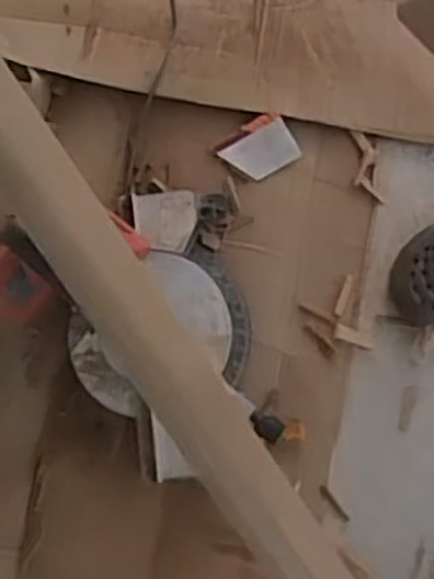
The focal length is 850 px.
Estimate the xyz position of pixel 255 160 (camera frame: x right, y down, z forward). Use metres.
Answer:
(0.064, -0.211, 1.374)

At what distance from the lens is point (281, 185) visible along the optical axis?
137.5 cm

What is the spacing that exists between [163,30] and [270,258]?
1.386ft

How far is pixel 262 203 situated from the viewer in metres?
1.37

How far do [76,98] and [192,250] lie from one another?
1.037 ft

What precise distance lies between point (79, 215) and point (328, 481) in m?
1.03

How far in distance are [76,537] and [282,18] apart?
0.89 m

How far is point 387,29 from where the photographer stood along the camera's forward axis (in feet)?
4.55

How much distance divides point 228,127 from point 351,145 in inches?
8.01

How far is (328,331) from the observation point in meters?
1.36

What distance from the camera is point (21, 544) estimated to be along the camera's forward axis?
1.33 metres

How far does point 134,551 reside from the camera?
1361 mm

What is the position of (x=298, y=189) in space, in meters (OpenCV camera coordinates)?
(0.133, -0.164, 1.375)

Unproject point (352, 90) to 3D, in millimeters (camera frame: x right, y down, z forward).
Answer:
(225, -330, 1380)

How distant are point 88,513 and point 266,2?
0.87 m

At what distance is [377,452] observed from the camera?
1.35m

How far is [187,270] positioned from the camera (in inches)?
52.04

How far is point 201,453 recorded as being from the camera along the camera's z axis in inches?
15.08
